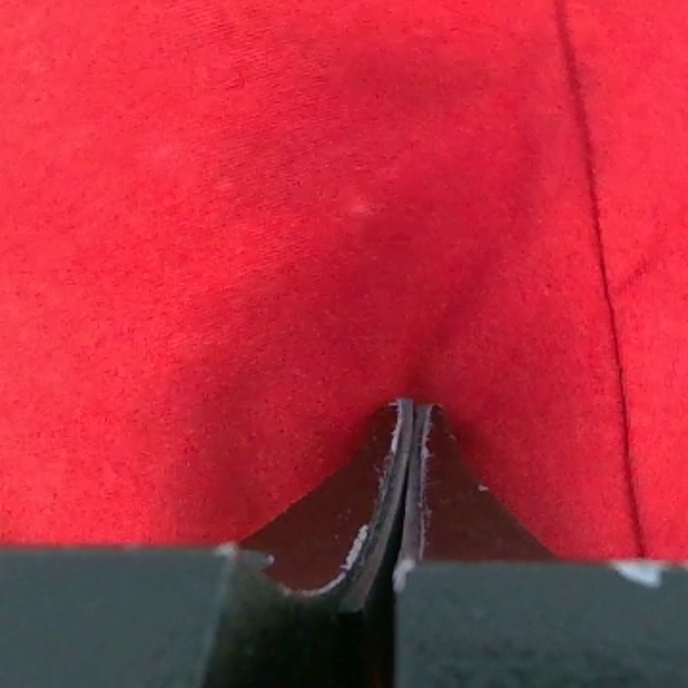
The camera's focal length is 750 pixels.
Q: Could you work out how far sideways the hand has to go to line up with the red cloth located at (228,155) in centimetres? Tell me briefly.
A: 3.4 cm left.
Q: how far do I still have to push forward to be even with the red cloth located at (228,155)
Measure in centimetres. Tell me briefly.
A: 2.9 cm forward.
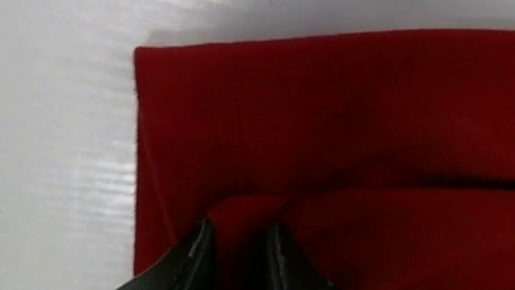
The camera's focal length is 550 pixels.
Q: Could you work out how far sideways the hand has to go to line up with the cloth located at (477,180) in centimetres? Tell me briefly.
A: 6.6 cm right.
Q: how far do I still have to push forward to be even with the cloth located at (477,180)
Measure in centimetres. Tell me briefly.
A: 1.3 cm forward.
